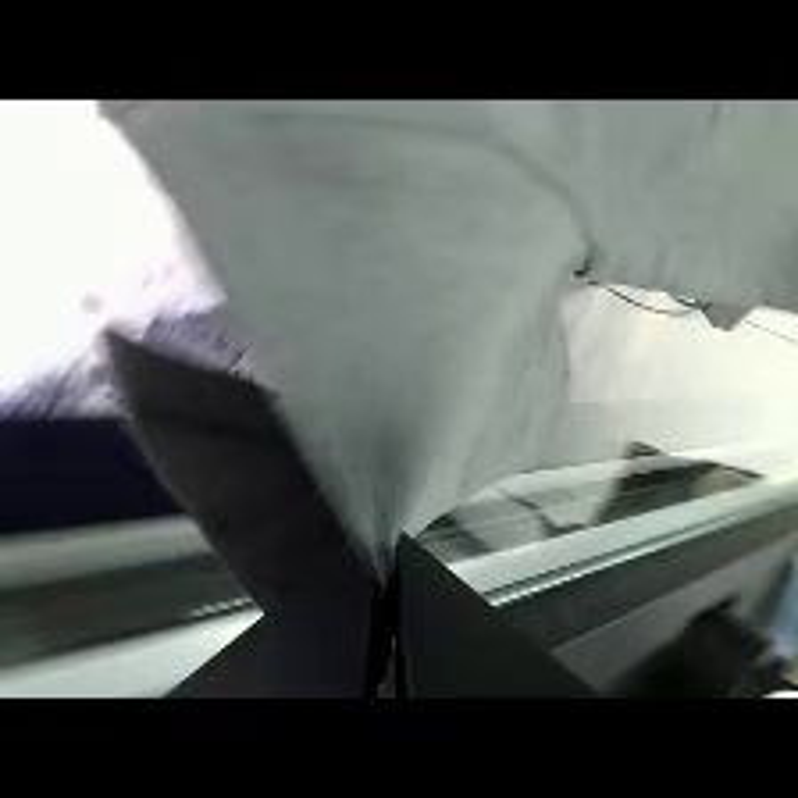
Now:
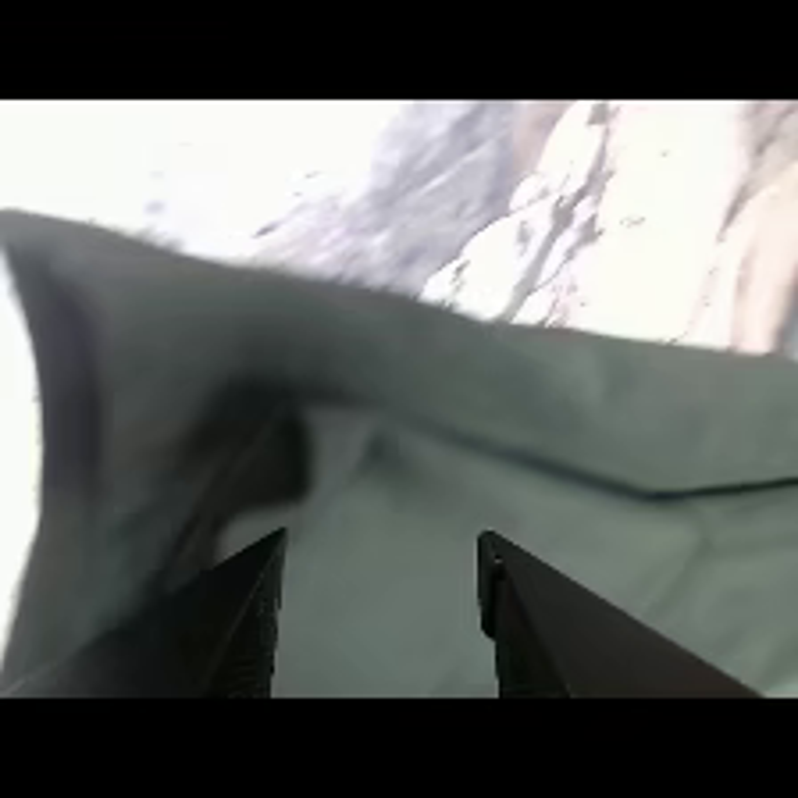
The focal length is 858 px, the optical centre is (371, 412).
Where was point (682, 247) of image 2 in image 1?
out of view
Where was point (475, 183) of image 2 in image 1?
out of view
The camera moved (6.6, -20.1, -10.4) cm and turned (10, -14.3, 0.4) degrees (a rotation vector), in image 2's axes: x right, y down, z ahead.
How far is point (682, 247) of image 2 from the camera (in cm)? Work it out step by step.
Match in image 1: out of view, so can't triangulate
Estimated depth ≈ 35.3 cm
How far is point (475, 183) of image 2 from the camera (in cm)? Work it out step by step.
Match in image 1: out of view, so can't triangulate
Estimated depth ≈ 28.5 cm
